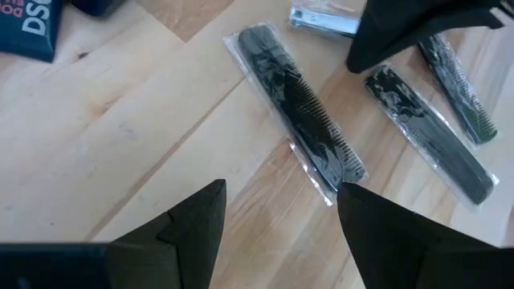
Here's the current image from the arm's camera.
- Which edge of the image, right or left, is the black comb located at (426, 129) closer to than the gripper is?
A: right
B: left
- A
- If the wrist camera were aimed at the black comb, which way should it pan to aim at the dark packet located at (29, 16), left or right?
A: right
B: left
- B
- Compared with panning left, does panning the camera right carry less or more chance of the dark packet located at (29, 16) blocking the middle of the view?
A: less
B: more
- A
